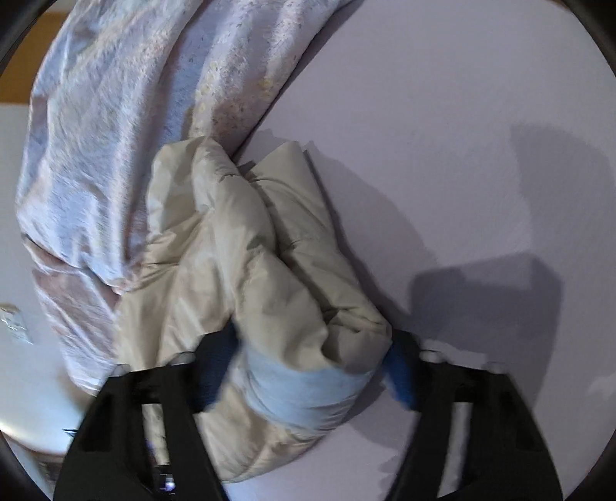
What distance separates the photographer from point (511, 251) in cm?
8.3

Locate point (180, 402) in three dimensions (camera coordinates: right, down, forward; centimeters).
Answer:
(-3.7, 4.3, 5.2)

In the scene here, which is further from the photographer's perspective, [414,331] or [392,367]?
[414,331]

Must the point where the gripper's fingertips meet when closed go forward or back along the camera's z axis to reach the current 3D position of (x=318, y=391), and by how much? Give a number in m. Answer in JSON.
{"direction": "back", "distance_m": 0.045}

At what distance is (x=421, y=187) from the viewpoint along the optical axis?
0.384ft

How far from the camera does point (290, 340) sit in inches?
3.27

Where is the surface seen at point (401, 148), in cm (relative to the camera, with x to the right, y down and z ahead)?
(5.7, -6.4, 12.6)

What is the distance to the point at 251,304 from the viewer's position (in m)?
0.09

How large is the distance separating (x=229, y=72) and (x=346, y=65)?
0.10 metres

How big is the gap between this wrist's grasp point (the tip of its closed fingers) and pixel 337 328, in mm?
42

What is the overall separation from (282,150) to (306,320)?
11.5cm

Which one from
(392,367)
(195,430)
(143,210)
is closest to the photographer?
(195,430)

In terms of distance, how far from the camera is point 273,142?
205 millimetres

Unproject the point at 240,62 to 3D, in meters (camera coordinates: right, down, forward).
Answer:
(-0.061, -0.173, 0.157)

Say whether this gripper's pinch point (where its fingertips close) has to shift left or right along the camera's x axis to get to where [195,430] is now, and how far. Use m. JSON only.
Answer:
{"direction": "left", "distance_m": 0.030}

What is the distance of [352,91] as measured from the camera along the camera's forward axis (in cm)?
15.3

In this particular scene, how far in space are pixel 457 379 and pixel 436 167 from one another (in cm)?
10.6

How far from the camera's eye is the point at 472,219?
0.320ft

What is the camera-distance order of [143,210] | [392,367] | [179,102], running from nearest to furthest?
[392,367] < [179,102] < [143,210]

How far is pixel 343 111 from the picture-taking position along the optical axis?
156mm

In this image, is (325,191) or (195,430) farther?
(325,191)

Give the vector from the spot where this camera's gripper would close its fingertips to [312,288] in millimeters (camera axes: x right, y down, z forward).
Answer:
(1, -21, -24)

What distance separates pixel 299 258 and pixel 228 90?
0.581ft

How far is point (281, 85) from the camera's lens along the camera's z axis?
0.605ft

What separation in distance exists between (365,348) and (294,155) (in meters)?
0.12

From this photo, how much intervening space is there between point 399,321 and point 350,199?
8.0 centimetres

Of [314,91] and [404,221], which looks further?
[314,91]
